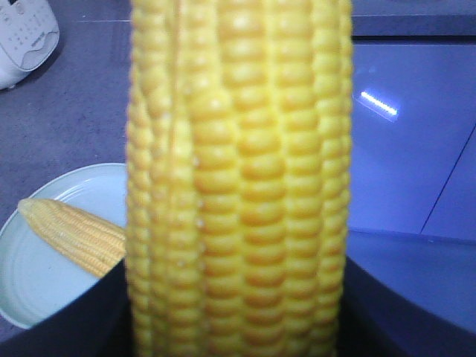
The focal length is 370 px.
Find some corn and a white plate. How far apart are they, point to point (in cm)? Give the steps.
Corn: at (239, 149), depth: about 7.2 cm
White plate: at (40, 282), depth: about 37.0 cm
Difference in the image plane: about 22.7 cm
Depth difference = 37.0 - 7.2 = 29.8 cm
Distance = sqrt(difference in the image plane^2 + depth difference^2) = sqrt(22.7^2 + 29.8^2) = 37.5 cm
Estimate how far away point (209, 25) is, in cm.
7.0
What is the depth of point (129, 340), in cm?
8.3
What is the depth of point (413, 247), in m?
1.27
